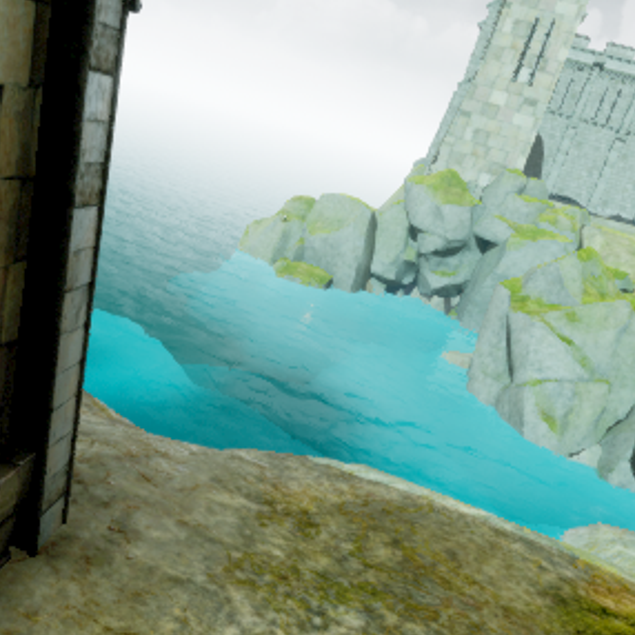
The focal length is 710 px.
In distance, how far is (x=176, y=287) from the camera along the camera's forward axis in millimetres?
49970

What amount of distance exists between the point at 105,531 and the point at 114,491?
1039mm

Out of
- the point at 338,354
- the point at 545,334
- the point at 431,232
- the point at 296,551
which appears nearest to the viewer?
the point at 296,551

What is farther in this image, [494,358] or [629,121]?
[629,121]

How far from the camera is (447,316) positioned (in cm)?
4884

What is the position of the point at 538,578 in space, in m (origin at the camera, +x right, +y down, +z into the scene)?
(2.99, 3.66, 10.30)

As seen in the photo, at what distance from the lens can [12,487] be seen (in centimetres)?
633

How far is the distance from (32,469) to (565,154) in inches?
2380

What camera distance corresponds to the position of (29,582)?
21.6 feet

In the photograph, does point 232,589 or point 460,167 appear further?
point 460,167

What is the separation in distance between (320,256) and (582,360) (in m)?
20.6

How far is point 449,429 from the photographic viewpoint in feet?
103

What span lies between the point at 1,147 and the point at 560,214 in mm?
45147

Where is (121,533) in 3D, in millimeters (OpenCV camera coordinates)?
(-2278, 2502, 7831)

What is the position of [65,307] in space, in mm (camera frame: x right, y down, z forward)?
(-2406, -84, 6470)

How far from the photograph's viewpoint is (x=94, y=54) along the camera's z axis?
235 inches

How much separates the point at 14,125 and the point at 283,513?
6634mm

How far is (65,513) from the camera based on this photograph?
7.54 m

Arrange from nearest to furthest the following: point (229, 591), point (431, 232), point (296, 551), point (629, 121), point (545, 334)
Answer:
point (229, 591), point (296, 551), point (545, 334), point (431, 232), point (629, 121)

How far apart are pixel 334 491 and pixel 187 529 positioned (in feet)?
10.7

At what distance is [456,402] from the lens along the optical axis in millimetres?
34253

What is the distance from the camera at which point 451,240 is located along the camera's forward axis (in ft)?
157

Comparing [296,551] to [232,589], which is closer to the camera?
[232,589]
